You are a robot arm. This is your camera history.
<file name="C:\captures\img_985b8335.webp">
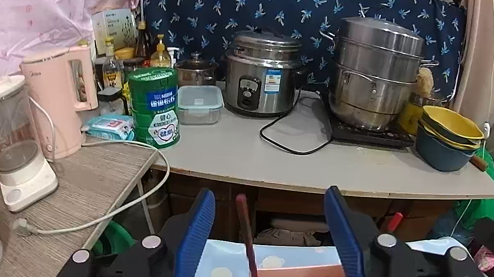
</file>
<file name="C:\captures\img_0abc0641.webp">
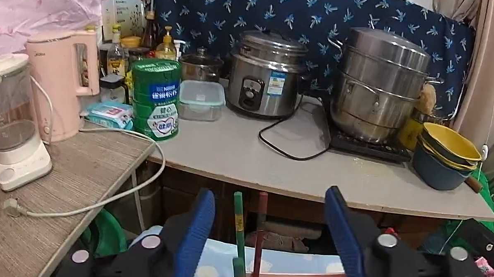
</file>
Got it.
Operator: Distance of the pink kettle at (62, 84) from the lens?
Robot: Around 0.421 m.
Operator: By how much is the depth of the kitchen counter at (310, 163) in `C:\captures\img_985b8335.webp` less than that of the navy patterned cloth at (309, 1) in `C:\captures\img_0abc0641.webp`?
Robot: 0.266 m.
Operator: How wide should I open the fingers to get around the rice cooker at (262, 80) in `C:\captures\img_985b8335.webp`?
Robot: Around 0.257 m.
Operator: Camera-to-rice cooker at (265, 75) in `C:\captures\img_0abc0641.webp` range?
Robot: Around 0.752 m.
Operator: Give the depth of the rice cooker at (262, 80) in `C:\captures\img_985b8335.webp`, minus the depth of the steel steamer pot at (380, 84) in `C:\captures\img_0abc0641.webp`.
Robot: 0.110 m.
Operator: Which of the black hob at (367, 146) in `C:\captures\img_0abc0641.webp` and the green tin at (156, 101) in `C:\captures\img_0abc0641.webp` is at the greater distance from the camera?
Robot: The black hob.
